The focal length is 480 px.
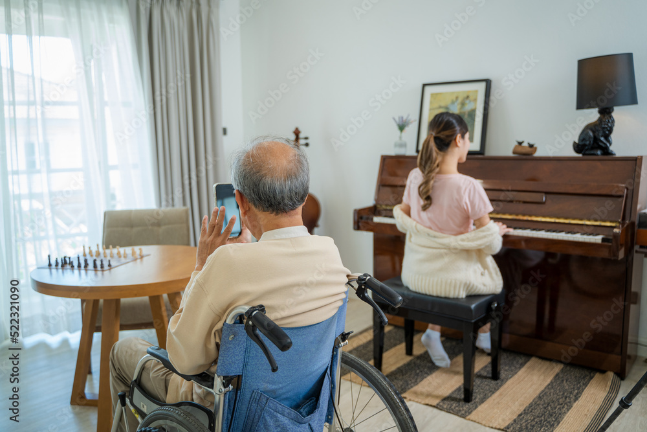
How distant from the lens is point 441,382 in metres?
2.41

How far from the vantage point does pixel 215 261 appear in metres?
1.08

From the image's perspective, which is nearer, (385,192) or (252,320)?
(252,320)

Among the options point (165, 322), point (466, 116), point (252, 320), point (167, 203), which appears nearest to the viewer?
point (252, 320)

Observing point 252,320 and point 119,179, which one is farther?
point 119,179

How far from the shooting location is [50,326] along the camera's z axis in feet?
10.3

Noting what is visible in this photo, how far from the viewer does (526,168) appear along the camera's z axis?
264 cm

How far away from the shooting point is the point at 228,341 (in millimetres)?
1064

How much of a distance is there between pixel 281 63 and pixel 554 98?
7.56ft

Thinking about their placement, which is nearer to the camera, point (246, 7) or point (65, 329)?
point (65, 329)

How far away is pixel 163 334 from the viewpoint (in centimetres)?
224

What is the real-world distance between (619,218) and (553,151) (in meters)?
0.74

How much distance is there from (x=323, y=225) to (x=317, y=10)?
178cm

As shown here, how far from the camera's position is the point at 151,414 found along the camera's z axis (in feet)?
3.97

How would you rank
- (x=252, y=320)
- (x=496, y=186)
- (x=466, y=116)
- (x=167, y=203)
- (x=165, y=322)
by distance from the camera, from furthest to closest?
(x=167, y=203), (x=466, y=116), (x=496, y=186), (x=165, y=322), (x=252, y=320)

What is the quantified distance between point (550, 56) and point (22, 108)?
3.24 metres

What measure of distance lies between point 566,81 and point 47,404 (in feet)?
10.7

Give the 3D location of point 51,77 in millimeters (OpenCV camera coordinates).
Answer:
(-1747, -889, 3076)

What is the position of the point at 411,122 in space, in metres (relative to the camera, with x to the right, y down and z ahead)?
(0.63, -0.66, 3.39)

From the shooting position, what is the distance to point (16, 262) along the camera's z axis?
3.00m

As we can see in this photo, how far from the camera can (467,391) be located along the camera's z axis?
7.20ft

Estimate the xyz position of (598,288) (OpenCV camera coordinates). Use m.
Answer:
(1.41, 0.37, 2.45)

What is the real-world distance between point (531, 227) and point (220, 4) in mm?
3118
